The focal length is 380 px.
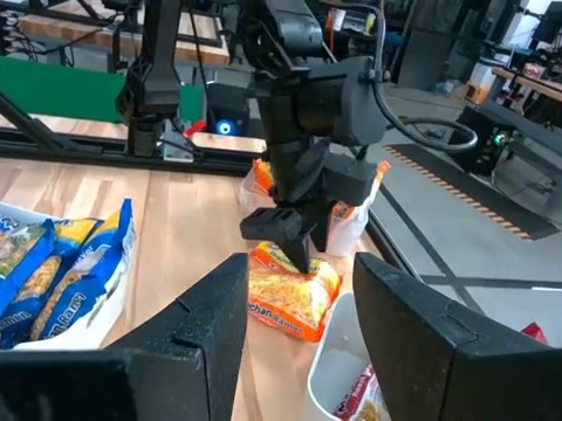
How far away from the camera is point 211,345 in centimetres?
6.4

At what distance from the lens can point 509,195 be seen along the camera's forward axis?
317.3cm

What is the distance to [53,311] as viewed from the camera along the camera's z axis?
27.7cm

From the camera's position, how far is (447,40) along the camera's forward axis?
5.335 m

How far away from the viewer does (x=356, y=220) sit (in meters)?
0.522

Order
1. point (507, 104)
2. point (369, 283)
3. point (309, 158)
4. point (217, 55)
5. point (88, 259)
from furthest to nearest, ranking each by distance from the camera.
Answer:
point (507, 104), point (217, 55), point (309, 158), point (88, 259), point (369, 283)

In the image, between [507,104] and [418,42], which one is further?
[418,42]

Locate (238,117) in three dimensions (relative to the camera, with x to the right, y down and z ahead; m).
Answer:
(-0.227, -0.491, 2.024)

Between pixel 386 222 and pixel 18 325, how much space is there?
2265mm

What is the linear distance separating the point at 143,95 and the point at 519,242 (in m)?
2.652

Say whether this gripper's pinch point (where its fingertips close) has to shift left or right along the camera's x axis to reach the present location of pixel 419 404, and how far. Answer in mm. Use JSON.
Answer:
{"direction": "right", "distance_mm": 18}

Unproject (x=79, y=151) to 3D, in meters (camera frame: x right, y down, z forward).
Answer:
(-0.327, -0.096, 0.613)

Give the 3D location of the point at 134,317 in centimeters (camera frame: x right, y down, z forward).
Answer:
(-15.3, 11.1, 39.5)

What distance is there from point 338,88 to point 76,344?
300 mm

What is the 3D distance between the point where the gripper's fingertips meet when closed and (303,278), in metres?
0.347

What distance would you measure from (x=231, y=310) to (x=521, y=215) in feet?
10.987

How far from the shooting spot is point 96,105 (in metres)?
1.475

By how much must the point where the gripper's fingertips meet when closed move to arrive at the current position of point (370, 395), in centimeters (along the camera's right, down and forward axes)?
(6.9, 14.2, 22.3)

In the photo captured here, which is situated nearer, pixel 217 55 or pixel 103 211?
pixel 103 211

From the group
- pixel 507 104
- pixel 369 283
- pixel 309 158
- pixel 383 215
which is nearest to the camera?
pixel 369 283

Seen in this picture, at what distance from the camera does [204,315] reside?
2.74 inches

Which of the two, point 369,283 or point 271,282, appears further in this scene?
point 271,282

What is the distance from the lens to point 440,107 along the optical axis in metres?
5.007

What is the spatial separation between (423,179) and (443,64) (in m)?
3.257

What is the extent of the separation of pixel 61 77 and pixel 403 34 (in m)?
4.762

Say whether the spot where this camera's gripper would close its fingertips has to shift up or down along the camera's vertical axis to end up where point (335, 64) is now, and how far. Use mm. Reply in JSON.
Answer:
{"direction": "up", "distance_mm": 151}

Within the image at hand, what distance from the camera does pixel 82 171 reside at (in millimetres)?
604
